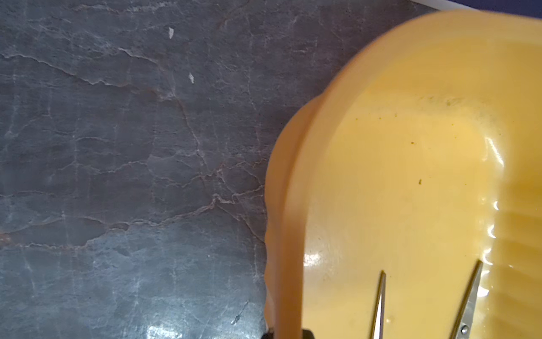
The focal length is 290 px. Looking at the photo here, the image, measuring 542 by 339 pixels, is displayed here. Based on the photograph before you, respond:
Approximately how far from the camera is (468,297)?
16.6 cm

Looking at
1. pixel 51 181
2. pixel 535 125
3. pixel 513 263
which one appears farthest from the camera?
pixel 51 181

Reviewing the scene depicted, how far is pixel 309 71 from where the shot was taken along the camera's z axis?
19.3 cm

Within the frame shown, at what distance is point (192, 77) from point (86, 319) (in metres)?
0.153

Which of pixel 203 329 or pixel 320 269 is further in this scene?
pixel 203 329

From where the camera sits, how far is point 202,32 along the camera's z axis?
0.625ft

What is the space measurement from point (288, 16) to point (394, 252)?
0.507 ft

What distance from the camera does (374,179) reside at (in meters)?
0.148

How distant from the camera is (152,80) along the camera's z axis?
0.187 m

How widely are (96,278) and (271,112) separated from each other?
0.475 ft

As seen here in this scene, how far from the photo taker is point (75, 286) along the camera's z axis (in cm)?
17.7

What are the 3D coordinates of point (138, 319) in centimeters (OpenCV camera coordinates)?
(-8.1, 8.7, 17.8)

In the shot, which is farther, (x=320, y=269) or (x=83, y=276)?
(x=83, y=276)

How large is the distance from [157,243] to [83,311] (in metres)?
0.057

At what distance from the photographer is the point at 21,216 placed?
17.8 centimetres

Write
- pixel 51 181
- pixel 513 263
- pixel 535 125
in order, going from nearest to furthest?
pixel 535 125 < pixel 513 263 < pixel 51 181

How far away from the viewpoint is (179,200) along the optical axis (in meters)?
0.183

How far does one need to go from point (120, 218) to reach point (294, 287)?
0.483 feet

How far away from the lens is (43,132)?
0.181 metres

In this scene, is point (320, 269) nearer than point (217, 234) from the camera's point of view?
Yes

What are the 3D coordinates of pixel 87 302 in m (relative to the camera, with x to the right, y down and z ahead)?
(-0.111, 0.076, 0.177)

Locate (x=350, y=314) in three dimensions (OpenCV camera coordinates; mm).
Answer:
(43, 74, 149)

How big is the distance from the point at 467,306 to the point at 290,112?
159mm
